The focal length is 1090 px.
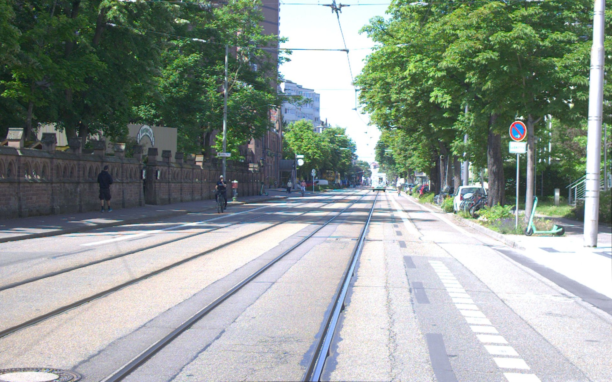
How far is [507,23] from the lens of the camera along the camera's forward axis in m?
32.6

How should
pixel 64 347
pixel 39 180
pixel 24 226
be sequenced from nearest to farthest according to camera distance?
pixel 64 347, pixel 24 226, pixel 39 180

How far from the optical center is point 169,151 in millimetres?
68150

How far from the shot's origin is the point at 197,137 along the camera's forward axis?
7728 cm

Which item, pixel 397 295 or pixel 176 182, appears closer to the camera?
pixel 397 295

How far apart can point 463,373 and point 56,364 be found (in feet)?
10.3

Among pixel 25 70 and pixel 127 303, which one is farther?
pixel 25 70

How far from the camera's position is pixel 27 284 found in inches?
570

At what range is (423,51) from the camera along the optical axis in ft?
143

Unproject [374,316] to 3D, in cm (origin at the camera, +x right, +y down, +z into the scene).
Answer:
(76, 140, 1182)

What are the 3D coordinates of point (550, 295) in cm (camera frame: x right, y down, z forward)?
(337, 147, 1495)

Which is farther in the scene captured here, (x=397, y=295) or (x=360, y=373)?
(x=397, y=295)

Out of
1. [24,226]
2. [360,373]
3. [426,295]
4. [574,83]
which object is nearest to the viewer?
[360,373]

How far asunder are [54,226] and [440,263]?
1313cm

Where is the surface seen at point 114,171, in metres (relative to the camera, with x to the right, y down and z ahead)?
(-7.54, -0.64, 43.52)

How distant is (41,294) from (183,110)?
58.7 meters

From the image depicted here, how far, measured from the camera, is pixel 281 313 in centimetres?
1185

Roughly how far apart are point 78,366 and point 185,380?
0.99m

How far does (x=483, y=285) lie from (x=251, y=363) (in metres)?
7.72

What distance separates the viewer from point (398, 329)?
1086 cm

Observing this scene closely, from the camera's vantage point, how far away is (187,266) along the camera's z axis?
1751 centimetres

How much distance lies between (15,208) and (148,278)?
18894 mm

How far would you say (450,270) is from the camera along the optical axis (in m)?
18.3
